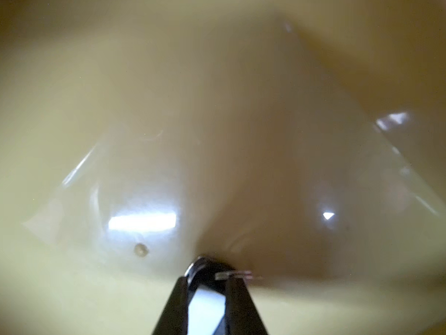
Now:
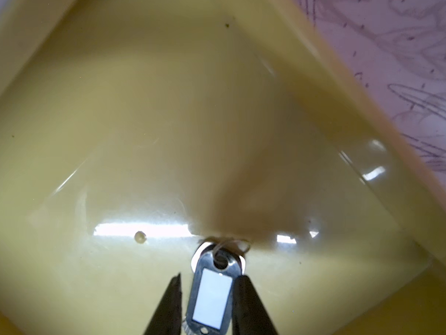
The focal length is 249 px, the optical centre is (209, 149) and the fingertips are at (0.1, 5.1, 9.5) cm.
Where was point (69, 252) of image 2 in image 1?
[63, 267]
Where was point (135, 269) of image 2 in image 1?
[138, 285]
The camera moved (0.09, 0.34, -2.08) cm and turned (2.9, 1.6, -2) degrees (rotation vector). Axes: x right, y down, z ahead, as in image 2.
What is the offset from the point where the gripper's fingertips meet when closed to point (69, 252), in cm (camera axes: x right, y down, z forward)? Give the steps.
Match in image 1: (63, 267)
Lens distortion: small
Corrected for the turn = (63, 267) rotated by (-2.9, -1.6, 2) degrees = (45, 279)
Shift in y = 279 - 252 = 27 px
Pixels from centre = 279 - 149 = 130 px
Depth = (focal length * move down - pixels from centre * move ahead) / shift = (249 * 0.34 - 130 * (-2.08)) / 27 = (84.66 - (-270.4)) / 27 = 355.06 / 27 = 13.2 cm
Right of the camera ~ -7.5 cm
Down from the camera ~ 5.0 cm
Offset = (right, down, depth) - fingertips = (-7.5, 5.0, 13.2) - (0.1, 5.1, 9.5) = (-7.6, -0.1, 3.7) cm
If I closed now, would that point be between the fingertips? no
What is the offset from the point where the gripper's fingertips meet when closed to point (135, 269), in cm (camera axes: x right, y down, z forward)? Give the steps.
Match in image 1: (138, 285)
Lens distortion: small
Corrected for the turn = (138, 285) rotated by (-2.9, -1.6, 2) degrees = (123, 300)
Shift in y = 300 - 269 = 31 px
Pixels from centre = 300 - 149 = 151 px
Depth = (focal length * move down - pixels from centre * move ahead) / shift = (249 * 0.34 - 151 * (-2.08)) / 31 = (84.66 - (-314.08)) / 31 = 398.74 / 31 = 12.9 cm
Right of the camera ~ -3.8 cm
Down from the camera ~ 5.8 cm
Offset = (right, down, depth) - fingertips = (-3.8, 5.8, 12.9) - (0.1, 5.1, 9.5) = (-3.9, 0.7, 3.4) cm
If I closed now, would that point be between the fingertips? no
